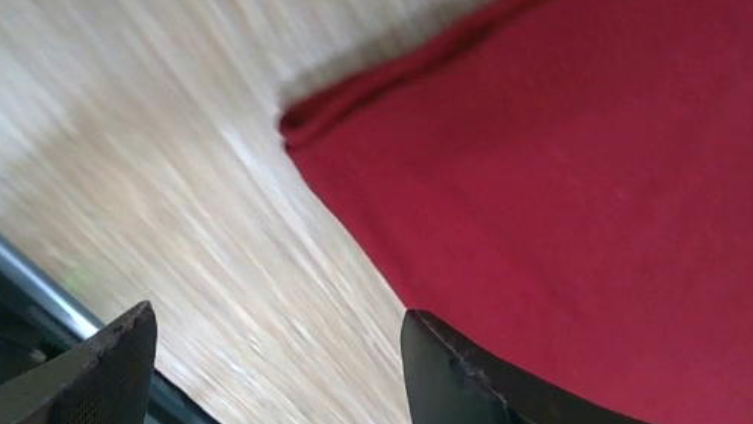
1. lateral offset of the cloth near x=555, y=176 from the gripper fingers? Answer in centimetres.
right: 8.7 cm
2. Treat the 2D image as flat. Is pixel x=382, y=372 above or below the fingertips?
below
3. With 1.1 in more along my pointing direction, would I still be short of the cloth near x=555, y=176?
yep
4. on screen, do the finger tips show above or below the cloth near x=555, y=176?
below
